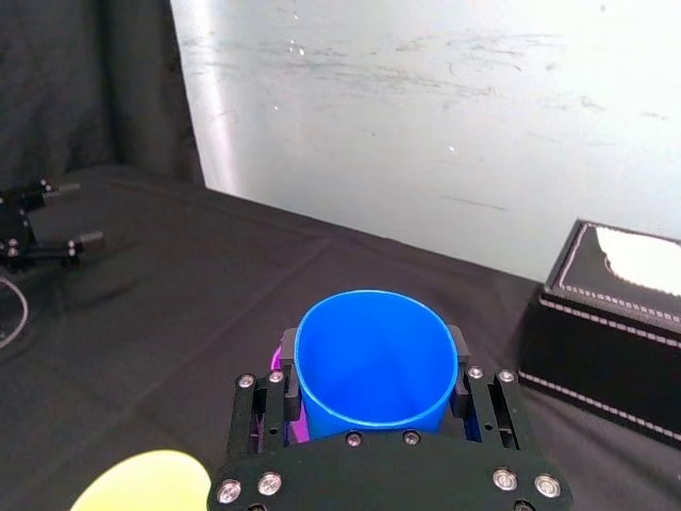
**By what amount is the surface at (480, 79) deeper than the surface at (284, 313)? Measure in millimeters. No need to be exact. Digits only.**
211

